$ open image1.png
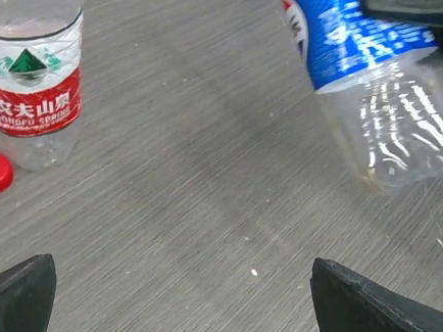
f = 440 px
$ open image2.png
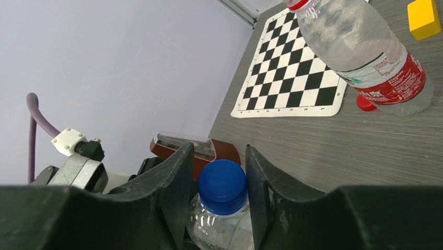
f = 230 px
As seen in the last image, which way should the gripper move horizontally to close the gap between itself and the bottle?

right

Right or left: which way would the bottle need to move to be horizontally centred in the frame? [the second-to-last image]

right

